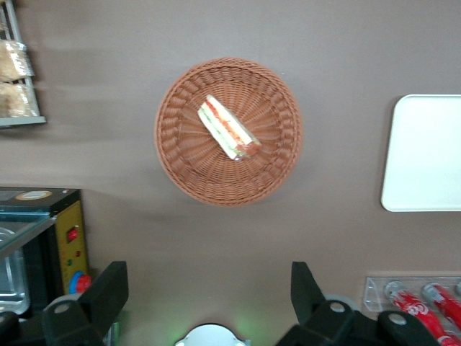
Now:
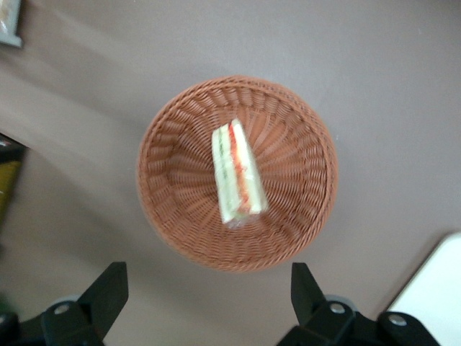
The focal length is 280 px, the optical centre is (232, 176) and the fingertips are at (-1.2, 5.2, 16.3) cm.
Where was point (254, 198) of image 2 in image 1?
[244, 136]
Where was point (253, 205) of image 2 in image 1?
[245, 140]
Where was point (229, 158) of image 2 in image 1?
[216, 121]
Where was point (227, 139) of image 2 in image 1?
[209, 110]
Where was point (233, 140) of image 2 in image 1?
[213, 108]
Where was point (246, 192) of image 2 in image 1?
[237, 134]
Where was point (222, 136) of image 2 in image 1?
[205, 111]
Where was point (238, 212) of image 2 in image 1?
[237, 148]
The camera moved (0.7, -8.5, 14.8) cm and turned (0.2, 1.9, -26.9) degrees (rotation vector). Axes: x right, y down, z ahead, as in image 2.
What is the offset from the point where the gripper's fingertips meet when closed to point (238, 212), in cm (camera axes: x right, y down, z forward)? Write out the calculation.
Match in image 1: (237, 148)
Lens distortion: small
Corrected for the turn = (237, 148) rotated by (-0.2, -1.9, 26.9) degrees = (240, 152)
Shift in y = 152 - 212 = -60 px
Pixels from centre = 152 - 176 = -24 px
Depth = (focal length * move down - pixels from centre * move ahead) / shift = (280 * (-8.5) - (-24) * 14.8) / (-60) = (-2380 - (-355.2)) / (-60) = -2024.8 / (-60) = 33.7 cm
Right of the camera = (x - centre x) * depth / focal length = (238 - 232) * 33.7 / 280 = 0.7 cm
Down from the camera = (y - centre y) * depth / focal length = (212 - 176) * 33.7 / 280 = 4.3 cm
From the fingertips = (right, down, depth) - fingertips = (0.7, 4.3, 33.7) - (-1.2, 5.2, 16.3) = (1.9, -0.9, 17.4) cm
If I closed now, would that point be between the fingertips? no
